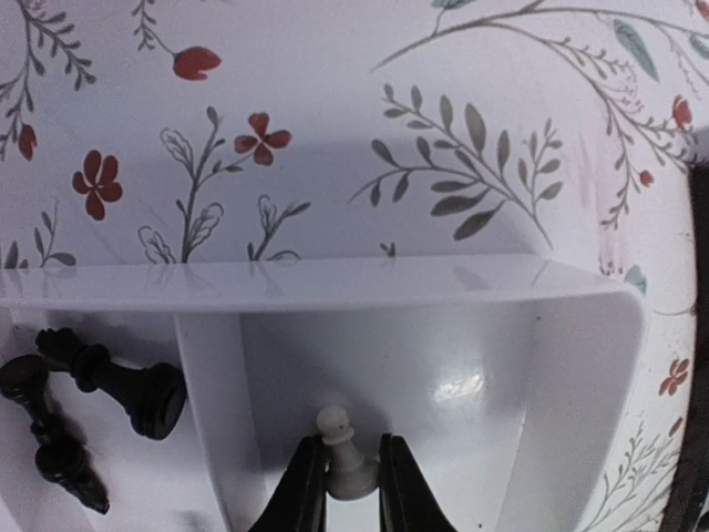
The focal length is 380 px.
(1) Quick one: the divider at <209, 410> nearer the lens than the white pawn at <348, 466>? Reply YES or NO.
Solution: YES.
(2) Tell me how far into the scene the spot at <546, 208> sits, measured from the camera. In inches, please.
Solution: Approximately 3.4 in.
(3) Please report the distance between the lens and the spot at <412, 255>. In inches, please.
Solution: Approximately 3.4 in.
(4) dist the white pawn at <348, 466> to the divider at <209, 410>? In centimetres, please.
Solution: Approximately 4.3 cm.
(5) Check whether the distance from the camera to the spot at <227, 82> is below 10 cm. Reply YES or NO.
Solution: YES.
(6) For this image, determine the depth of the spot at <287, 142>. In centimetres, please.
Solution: Approximately 8.2 cm.
